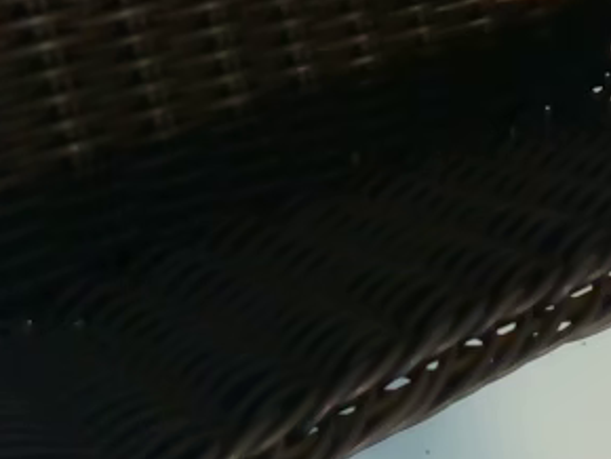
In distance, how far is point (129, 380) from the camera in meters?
0.176

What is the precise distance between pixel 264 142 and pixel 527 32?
0.243ft

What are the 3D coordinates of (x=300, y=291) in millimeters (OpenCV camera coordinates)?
(-1, 11, 189)

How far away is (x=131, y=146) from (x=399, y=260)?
2.19 inches

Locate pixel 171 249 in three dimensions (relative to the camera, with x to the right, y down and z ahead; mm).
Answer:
(-26, 4, 212)

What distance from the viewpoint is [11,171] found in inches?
7.78

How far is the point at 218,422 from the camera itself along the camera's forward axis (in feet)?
0.518

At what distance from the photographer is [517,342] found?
174 millimetres

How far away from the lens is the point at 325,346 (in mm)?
170

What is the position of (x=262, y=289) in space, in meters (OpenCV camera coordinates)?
(-0.008, 0.011, 0.194)

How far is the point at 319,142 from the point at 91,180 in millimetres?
48

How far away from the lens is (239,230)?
0.711 feet

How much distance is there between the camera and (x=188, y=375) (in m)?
0.172

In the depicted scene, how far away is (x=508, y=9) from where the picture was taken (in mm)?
248

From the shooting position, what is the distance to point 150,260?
21.0cm

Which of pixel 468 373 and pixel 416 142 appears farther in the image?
pixel 416 142

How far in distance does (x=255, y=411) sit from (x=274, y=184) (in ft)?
0.237

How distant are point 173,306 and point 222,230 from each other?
0.98 inches

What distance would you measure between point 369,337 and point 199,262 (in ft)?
0.169

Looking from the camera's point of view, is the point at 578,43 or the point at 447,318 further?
the point at 578,43
